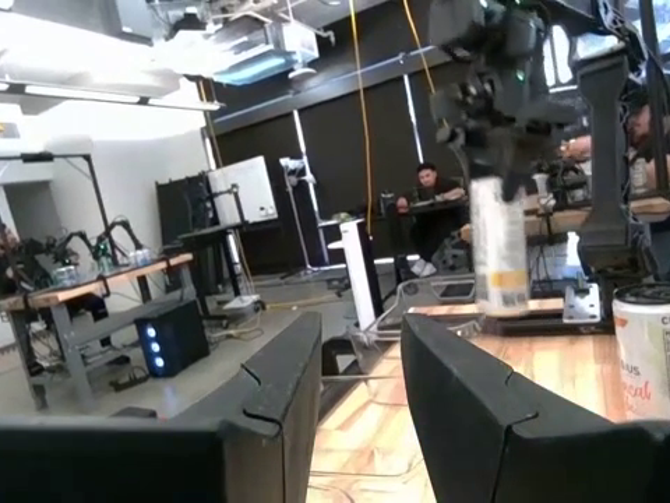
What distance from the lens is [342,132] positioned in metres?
4.639

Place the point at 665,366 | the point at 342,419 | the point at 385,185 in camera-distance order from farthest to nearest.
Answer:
the point at 385,185 → the point at 342,419 → the point at 665,366

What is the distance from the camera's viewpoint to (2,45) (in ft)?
11.241

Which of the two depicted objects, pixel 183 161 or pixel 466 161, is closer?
pixel 466 161

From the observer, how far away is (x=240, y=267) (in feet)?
17.103

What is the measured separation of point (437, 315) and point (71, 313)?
10.988ft

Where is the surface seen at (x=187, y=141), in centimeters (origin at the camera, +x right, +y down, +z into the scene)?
(-171.2, -127.0, 519.7)

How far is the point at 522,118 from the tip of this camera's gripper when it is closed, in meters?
0.414

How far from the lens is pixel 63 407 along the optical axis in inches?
125.47

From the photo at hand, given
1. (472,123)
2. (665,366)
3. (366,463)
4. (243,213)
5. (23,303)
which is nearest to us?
(665,366)

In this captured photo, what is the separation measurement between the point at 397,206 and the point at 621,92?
361.7 cm

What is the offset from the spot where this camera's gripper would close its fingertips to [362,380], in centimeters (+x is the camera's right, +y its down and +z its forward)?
(3.2, 16.8, 54.9)

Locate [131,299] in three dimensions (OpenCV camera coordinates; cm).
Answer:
(-178.5, 42.2, 390.2)

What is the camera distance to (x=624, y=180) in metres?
0.637

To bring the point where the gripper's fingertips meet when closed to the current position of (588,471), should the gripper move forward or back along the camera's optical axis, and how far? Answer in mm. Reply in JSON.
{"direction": "back", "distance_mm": 67}

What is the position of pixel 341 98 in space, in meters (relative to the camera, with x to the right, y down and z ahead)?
(0.059, -1.554, 4.611)

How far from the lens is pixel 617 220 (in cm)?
63.1

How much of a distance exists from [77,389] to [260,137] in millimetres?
3117

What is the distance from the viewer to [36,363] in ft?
11.225

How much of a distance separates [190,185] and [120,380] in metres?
2.135

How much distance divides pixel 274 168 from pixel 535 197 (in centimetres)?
336.2

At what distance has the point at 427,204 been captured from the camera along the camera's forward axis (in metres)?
4.025

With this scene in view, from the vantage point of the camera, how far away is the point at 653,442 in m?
0.036

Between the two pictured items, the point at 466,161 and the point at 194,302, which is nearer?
the point at 466,161

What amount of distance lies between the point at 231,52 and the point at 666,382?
4746 millimetres

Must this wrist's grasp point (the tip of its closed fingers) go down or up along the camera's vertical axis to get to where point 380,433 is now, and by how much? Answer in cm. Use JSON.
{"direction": "down", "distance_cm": 19.5}

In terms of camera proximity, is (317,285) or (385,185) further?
(317,285)
